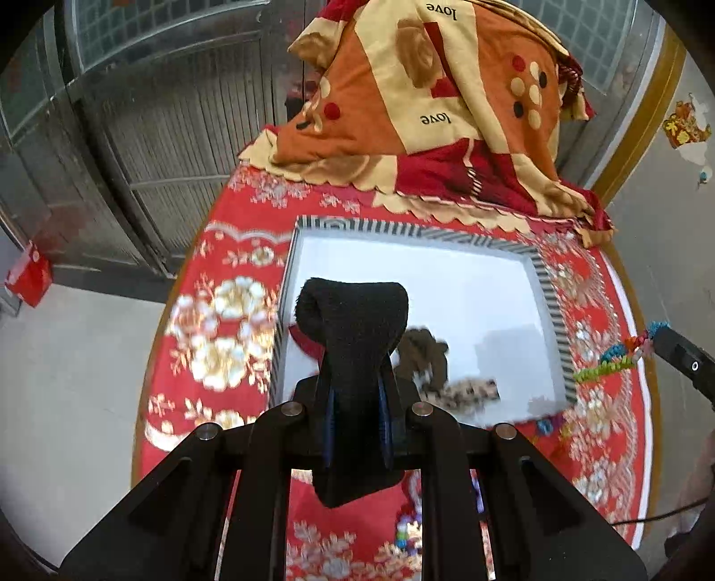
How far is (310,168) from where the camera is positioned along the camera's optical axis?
15.70 inches

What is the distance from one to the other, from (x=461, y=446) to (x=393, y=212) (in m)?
0.35

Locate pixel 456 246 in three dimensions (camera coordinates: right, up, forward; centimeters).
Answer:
(13.4, 5.9, 34.2)

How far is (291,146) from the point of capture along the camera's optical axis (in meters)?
0.40

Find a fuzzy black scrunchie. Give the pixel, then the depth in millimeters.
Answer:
[353,331], 107 millimeters

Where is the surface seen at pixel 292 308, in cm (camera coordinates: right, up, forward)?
(-6.6, -1.7, 28.9)

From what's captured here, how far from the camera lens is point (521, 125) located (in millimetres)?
390

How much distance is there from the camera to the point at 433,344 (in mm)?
254

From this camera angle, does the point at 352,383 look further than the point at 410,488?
No

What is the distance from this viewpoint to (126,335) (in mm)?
1028

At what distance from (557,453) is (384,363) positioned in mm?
307

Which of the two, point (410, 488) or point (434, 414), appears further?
point (410, 488)

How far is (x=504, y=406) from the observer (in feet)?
0.82

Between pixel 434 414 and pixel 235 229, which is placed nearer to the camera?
pixel 434 414

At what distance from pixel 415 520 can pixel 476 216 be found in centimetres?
41.4

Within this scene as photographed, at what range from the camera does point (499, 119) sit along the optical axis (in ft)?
1.20

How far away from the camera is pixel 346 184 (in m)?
0.39

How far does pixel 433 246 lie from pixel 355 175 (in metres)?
0.16
